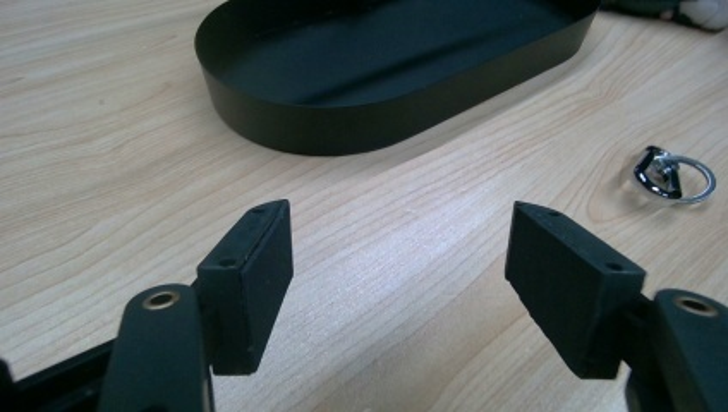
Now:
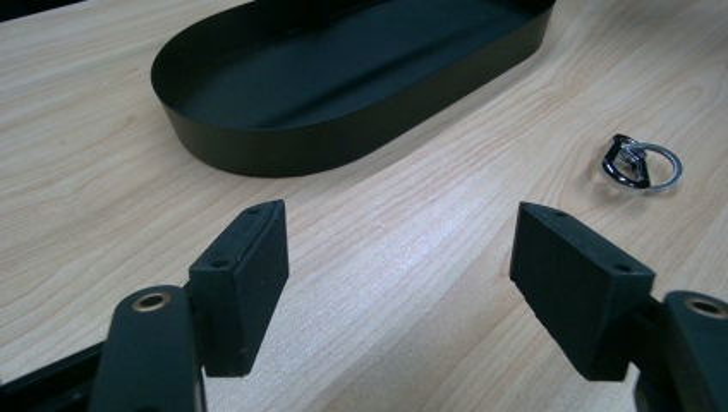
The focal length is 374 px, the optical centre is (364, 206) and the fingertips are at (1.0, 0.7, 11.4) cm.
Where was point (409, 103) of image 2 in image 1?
[446, 95]
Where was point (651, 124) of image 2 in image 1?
[686, 138]
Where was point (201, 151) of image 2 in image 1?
[237, 123]
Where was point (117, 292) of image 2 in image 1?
[152, 250]
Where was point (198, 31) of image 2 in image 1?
[240, 4]
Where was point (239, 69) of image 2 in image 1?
[277, 45]
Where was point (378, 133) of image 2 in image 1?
[413, 121]
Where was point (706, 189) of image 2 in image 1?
out of view
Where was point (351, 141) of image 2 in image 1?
[384, 127]
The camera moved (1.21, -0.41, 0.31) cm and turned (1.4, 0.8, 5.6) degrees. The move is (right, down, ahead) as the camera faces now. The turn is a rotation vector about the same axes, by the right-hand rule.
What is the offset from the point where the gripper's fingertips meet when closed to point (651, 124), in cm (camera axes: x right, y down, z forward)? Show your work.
Match in image 1: (686, 138)
Lens distortion: small
With the camera's turn undone = (686, 138) rotated by (-1.4, -0.8, -5.6) degrees = (668, 118)
Shift in x = 668 - 651 = 17 px
Pixels from centre = 668 - 364 = 304 px
Depth = (focal length * move right - pixels from centre * move ahead) / shift = (374 * 1.21 - 304 * 0.31) / 17 = (452.54 - 94.24) / 17 = 358.3 / 17 = 21.1 cm
Right of the camera ≈ 16.4 cm
Down from the camera ≈ -4.7 cm
From the fingertips = (right, down, depth) - fingertips = (16.4, -4.7, 21.1) - (1.0, 0.7, 11.4) = (15.4, -5.4, 9.7) cm
Would closing now pinch that exact spot? no
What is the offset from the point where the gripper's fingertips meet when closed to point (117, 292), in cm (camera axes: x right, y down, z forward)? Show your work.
Match in image 1: (152, 250)
Lens distortion: small
With the camera's turn undone = (152, 250) rotated by (-1.4, -0.8, -5.6) degrees = (150, 281)
Shift in x = 150 - 117 = 33 px
Pixels from centre = 150 - 364 = -214 px
Depth = (focal length * move right - pixels from centre * move ahead) / shift = (374 * 1.21 - (-214) * 0.31) / 33 = (452.54 - (-66.34)) / 33 = 518.88 / 33 = 15.7 cm
Right of the camera ≈ -10.5 cm
Down from the camera ≈ 3.7 cm
From the fingertips = (right, down, depth) - fingertips = (-10.5, 3.7, 15.7) - (1.0, 0.7, 11.4) = (-11.5, 3.0, 4.3) cm
Would closing now pinch that exact spot? no
